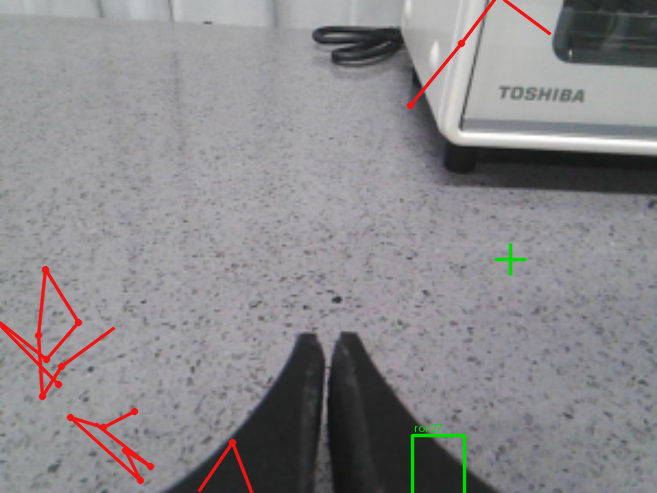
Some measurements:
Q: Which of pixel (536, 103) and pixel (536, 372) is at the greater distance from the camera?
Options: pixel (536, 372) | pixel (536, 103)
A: pixel (536, 103)
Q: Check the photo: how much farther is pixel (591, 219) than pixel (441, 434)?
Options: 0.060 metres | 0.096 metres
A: 0.096 metres
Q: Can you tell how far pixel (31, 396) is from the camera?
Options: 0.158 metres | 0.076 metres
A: 0.158 metres
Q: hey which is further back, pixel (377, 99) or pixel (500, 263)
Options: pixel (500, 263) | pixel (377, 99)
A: pixel (377, 99)
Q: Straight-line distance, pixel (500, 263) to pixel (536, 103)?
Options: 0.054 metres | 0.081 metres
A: 0.081 metres
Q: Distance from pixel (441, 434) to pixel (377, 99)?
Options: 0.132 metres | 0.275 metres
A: 0.275 metres
